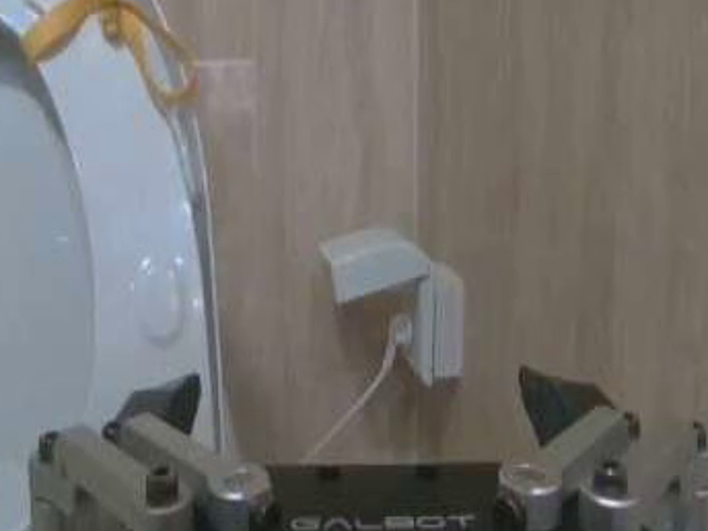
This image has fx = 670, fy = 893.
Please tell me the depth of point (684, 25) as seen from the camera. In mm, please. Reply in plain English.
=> It's roughly 437 millimeters from the lens.
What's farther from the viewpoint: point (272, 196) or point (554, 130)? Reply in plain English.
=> It's point (272, 196).
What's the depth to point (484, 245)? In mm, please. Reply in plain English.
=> 728 millimeters.
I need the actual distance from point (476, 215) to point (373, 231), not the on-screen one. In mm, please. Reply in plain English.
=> It comes to 130 millimeters.
